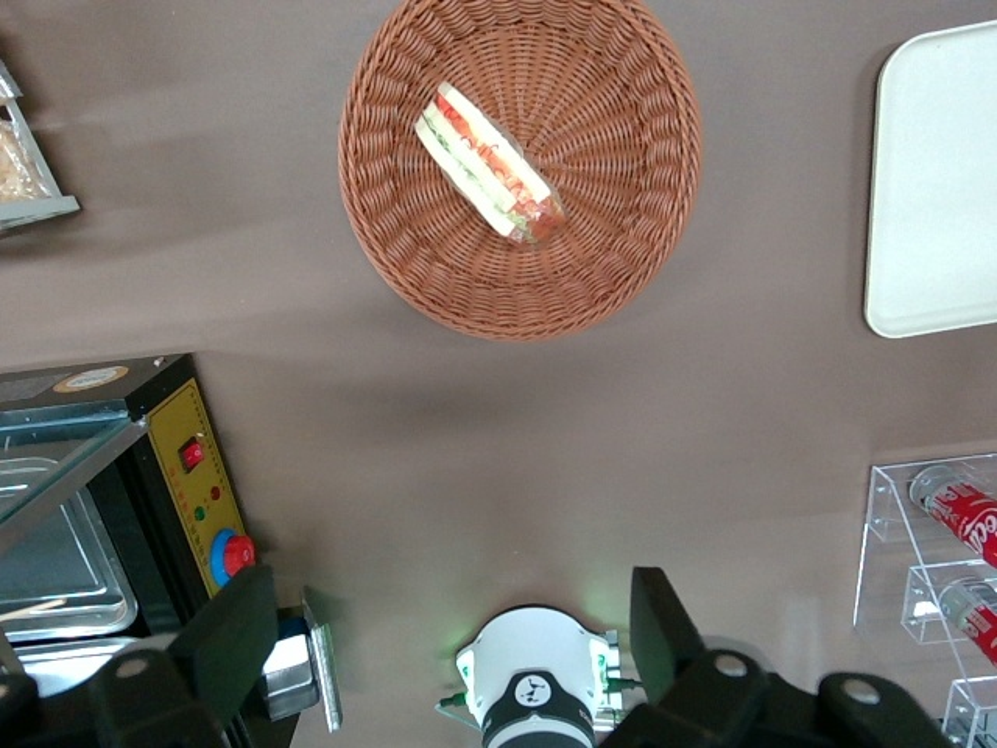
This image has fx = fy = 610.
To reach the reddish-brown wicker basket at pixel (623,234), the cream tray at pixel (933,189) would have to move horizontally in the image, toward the left.
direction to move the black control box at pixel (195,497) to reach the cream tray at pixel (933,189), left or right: right
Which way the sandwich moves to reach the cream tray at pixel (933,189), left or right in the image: right.
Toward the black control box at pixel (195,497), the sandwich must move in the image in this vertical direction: down.
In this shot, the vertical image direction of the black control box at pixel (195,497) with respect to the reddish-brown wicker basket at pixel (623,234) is down.
